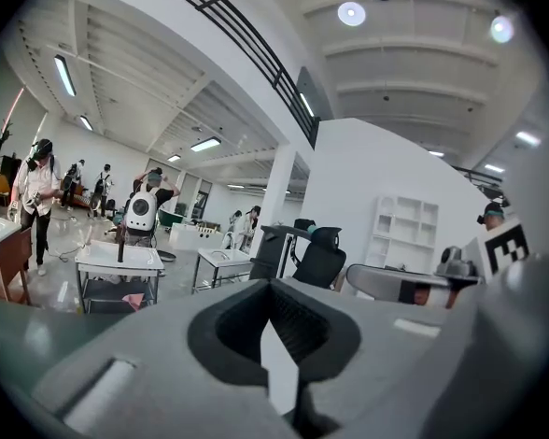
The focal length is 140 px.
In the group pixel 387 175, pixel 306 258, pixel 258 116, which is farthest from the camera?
pixel 387 175

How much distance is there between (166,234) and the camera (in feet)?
13.58

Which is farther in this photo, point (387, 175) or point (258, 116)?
point (387, 175)

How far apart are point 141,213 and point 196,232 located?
2758 millimetres

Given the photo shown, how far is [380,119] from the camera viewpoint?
4.23 meters

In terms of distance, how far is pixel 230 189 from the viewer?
19.789 feet

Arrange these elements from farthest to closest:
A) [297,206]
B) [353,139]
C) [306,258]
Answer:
[297,206]
[353,139]
[306,258]

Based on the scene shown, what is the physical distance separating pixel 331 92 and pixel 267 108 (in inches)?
150.27

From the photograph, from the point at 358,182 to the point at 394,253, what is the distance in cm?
134.9

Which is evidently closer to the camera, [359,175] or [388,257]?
[388,257]

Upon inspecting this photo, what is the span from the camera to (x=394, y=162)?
6.626 ft

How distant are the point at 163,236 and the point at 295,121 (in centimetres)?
487.2

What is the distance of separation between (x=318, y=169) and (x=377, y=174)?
114.5 centimetres

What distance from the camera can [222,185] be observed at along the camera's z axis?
574.9 cm

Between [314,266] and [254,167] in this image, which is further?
[254,167]

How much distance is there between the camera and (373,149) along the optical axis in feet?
7.39

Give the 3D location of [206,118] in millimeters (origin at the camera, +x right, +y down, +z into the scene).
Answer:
(-1241, -1864, 2083)

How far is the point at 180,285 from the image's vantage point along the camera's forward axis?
6.375ft

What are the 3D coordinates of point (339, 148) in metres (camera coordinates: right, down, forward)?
(1.362, -1.454, 2.603)

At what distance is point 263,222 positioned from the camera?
2.07 metres

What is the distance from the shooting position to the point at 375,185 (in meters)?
2.16

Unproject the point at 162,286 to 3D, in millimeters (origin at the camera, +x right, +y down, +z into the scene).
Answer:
(-1688, 1046, 1710)

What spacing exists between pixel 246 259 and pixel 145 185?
1633 millimetres
